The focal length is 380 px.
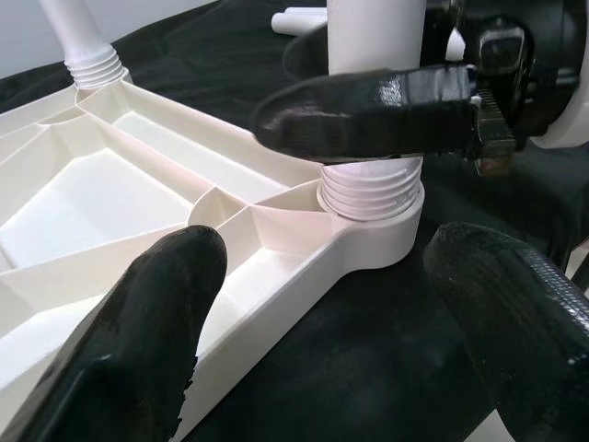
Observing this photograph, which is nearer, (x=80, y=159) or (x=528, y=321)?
(x=528, y=321)

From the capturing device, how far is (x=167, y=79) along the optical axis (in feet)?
1.516

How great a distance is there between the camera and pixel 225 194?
0.215 meters

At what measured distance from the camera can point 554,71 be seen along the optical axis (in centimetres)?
10.8

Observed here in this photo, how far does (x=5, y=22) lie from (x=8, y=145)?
0.802 ft

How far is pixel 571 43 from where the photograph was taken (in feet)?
0.342

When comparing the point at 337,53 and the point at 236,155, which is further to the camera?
the point at 236,155

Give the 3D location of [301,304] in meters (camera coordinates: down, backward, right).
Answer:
(0.041, -0.183, 0.001)

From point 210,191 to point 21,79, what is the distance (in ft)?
1.409

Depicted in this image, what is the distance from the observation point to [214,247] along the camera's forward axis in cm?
9.4

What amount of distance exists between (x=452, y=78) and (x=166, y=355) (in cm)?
9.9

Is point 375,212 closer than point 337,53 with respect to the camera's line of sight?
No

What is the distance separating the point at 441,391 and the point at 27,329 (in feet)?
0.685

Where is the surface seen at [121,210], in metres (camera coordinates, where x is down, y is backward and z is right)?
(-0.008, -0.263, -0.126)

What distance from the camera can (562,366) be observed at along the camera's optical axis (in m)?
0.057

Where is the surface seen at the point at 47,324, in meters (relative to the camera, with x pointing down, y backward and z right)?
(0.054, -0.194, -0.132)

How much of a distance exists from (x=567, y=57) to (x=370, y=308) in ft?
0.448

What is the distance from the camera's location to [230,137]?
0.282 meters

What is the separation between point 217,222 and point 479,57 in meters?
0.159

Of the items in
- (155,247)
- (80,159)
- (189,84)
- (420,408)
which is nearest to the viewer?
(155,247)

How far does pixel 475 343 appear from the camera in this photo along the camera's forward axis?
0.080 meters

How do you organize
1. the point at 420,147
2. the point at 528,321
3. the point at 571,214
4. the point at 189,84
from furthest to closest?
the point at 189,84
the point at 571,214
the point at 420,147
the point at 528,321

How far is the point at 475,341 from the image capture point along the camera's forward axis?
0.262 feet
